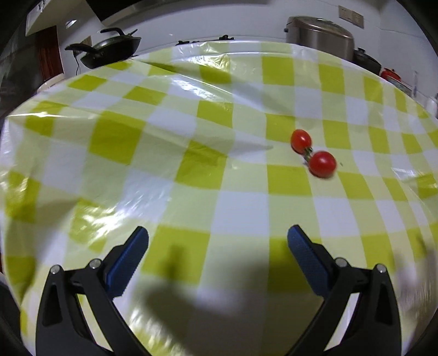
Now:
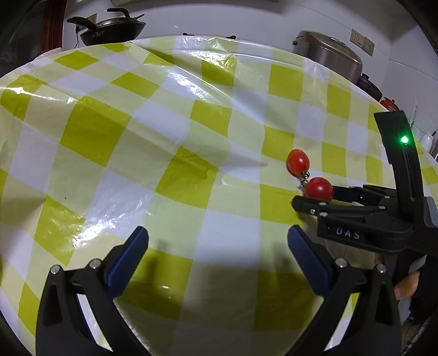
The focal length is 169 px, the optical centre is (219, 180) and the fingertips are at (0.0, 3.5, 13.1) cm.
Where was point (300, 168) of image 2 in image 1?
[303, 145]
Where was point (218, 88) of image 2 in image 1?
[218, 87]
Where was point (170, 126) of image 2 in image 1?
[180, 125]
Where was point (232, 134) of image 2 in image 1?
[236, 124]
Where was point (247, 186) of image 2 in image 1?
[255, 168]
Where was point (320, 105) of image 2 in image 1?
[314, 85]
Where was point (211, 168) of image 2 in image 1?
[220, 155]
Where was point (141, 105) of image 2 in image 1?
[153, 111]
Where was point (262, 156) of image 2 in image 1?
[266, 140]
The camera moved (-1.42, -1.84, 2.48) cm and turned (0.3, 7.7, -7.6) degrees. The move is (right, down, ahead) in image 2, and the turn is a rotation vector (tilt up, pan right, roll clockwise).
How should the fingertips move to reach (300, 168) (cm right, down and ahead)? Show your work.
In image 1: (303, 145)
Lens distortion: too large to triangulate
Depth by eye ≈ 22.1 cm
Right of the camera ≈ 11.5 cm
Down from the camera ≈ -1.8 cm
Offset = (right, down, depth) - fingertips = (11.5, -1.8, 22.1) - (0.0, 3.5, 13.1) = (11.5, -5.3, 9.0) cm
Would the fingertips close on that exact spot? no
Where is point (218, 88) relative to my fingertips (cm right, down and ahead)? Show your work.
In image 1: (218, 87)
Lens distortion: too large to triangulate
Depth by eye ≈ 24.1 cm
Right of the camera ≈ -0.2 cm
Down from the camera ≈ -14.7 cm
Offset = (right, down, depth) - fingertips = (-0.2, -14.7, 24.1) - (0.0, 3.5, 13.1) = (-0.2, -18.2, 11.0) cm
Would the fingertips close on that exact spot? no
